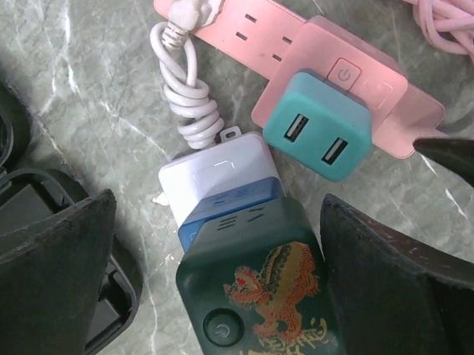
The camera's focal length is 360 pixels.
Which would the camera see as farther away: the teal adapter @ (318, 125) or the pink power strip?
the pink power strip
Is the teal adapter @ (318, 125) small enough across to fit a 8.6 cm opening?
yes
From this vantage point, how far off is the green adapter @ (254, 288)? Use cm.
13.2 cm
